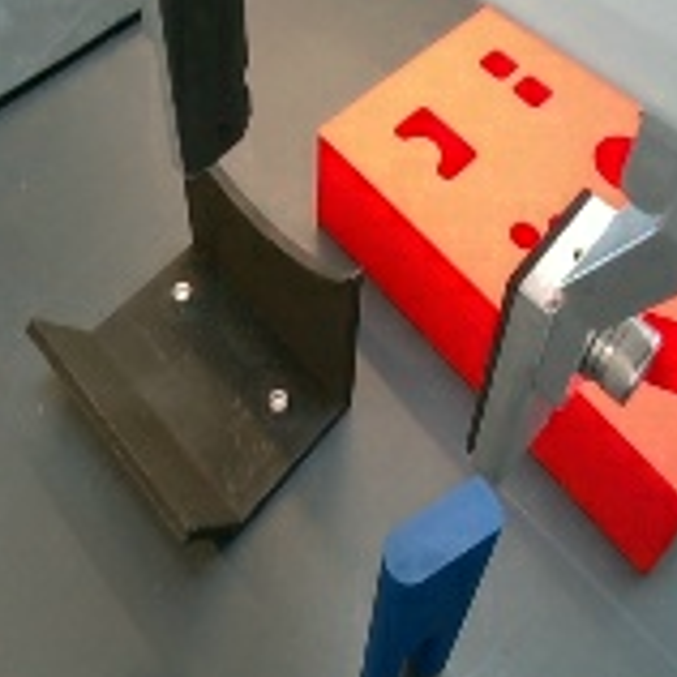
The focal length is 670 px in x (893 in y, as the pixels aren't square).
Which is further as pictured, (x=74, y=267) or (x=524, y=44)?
(x=524, y=44)

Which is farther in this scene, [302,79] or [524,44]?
[302,79]

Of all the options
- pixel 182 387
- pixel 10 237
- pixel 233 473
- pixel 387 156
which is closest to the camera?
pixel 233 473

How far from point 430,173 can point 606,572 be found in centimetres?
17.0

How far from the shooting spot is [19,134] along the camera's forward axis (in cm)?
43.3

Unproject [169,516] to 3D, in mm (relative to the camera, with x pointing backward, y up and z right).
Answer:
(-272, -56, -70)

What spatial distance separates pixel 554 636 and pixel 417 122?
0.217 meters

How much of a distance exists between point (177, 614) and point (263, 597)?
38 millimetres

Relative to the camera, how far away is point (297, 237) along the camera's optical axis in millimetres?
399

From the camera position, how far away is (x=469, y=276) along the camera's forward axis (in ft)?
1.059

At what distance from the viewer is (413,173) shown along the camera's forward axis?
1.164 ft

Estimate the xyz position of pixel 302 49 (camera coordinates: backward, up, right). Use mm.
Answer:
(-488, 155, -27)

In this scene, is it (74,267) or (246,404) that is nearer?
(246,404)

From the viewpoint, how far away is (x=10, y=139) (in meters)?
0.431

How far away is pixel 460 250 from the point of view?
0.331 metres

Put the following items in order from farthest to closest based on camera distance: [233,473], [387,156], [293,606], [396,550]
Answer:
1. [387,156]
2. [233,473]
3. [293,606]
4. [396,550]

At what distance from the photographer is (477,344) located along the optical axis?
33.5 centimetres

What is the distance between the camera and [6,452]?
1.056ft

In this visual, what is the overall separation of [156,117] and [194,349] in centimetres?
15.6

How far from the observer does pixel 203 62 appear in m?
0.161

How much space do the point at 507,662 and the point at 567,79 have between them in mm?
251

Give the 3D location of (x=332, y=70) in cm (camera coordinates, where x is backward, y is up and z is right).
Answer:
(-47.7, 14.0, -0.5)

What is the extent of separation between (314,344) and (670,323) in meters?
0.167
